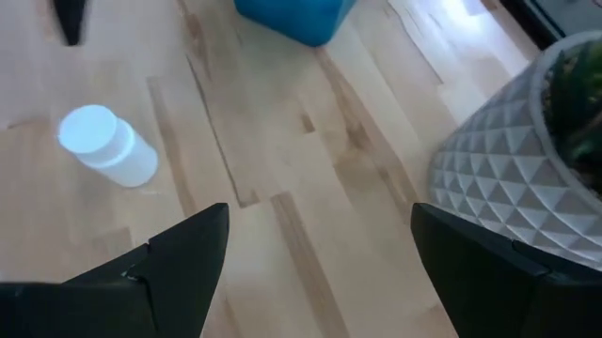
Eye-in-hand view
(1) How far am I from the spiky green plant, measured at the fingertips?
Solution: 0.140 m
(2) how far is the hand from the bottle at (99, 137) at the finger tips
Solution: 0.168 m
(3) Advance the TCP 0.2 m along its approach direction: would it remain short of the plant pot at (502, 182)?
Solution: No
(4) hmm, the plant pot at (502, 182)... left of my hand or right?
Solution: Right
